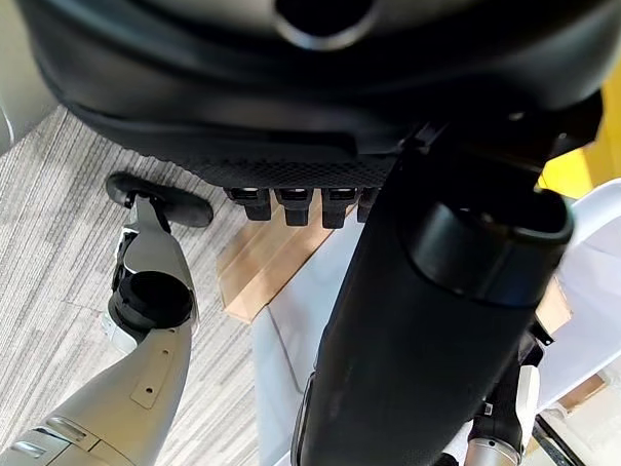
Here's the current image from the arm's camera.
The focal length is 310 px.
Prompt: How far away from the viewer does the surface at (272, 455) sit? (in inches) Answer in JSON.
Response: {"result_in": 14.6}

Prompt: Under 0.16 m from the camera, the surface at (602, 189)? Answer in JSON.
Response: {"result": false}

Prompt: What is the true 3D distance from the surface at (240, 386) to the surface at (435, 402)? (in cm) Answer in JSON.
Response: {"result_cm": 101.9}

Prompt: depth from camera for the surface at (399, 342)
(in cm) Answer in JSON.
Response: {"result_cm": 5.5}

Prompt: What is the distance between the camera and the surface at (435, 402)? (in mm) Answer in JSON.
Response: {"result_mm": 58}

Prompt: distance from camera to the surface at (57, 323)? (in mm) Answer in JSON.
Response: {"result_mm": 724}

